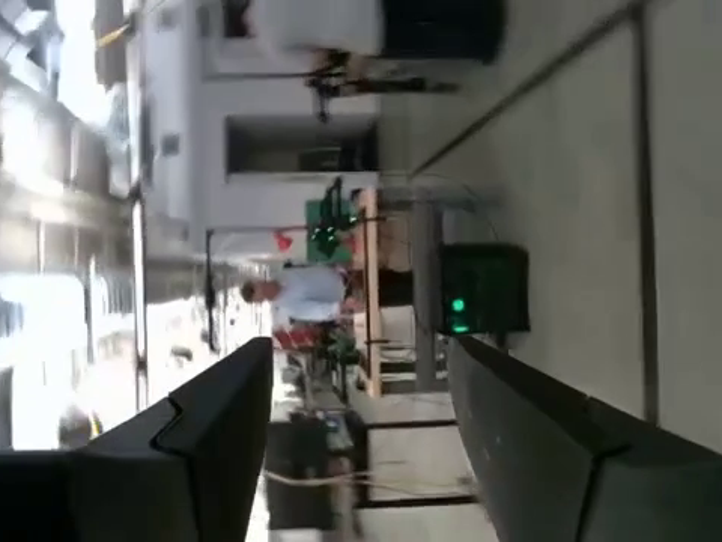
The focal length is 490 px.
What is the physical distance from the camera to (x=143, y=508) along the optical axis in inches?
1.73

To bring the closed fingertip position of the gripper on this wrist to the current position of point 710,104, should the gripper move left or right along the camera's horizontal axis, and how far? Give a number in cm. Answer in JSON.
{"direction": "right", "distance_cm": 102.3}

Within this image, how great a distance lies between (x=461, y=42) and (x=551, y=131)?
88.6cm

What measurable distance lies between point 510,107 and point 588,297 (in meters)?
1.19

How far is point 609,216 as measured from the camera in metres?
1.99

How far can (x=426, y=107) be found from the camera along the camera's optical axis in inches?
165.06

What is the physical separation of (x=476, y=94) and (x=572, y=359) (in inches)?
71.08

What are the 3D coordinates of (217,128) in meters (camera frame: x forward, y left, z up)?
(4.750, 1.436, 1.415)

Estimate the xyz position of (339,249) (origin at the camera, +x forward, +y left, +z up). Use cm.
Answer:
(333.9, 15.7, 14.8)

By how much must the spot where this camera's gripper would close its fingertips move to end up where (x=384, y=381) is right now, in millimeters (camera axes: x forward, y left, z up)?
(2868, -134, -652)

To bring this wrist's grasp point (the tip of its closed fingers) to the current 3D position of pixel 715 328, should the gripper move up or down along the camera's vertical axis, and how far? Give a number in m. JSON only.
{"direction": "down", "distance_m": 0.153}

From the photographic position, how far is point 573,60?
2167 mm

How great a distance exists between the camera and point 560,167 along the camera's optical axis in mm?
2323

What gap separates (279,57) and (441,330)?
188.6 centimetres

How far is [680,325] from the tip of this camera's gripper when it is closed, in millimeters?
1870

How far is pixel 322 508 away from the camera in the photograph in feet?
9.73

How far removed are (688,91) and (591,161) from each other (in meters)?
0.50

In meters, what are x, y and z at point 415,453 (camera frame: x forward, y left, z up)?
(3.350, -0.367, -1.249)

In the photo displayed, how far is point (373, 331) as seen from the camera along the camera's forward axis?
2804 millimetres

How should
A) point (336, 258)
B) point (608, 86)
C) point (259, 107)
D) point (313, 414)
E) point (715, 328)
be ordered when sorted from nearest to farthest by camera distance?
point (715, 328) < point (608, 86) < point (313, 414) < point (336, 258) < point (259, 107)

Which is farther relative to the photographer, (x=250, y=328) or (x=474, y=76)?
(x=250, y=328)

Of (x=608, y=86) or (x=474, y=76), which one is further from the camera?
(x=474, y=76)

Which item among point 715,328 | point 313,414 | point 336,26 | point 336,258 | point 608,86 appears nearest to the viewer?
point 715,328

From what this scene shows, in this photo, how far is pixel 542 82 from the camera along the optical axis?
243.6cm

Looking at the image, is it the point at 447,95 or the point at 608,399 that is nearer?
the point at 608,399

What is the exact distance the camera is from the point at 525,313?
106.89 inches

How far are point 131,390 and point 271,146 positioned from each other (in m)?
2.87
